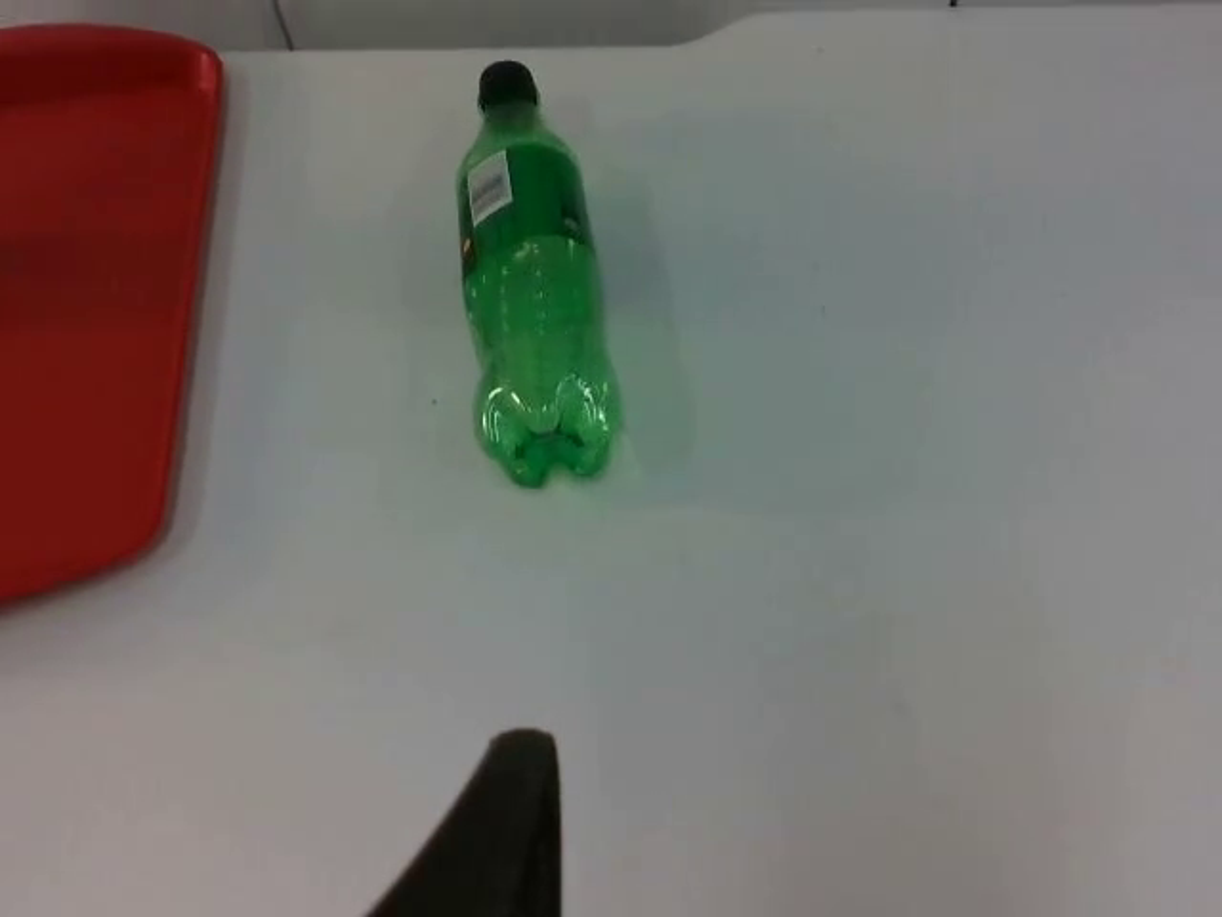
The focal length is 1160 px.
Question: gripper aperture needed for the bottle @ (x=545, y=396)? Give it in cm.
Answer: 6.1 centimeters

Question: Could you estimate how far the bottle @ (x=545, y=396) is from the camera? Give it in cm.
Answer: 47.3 centimeters

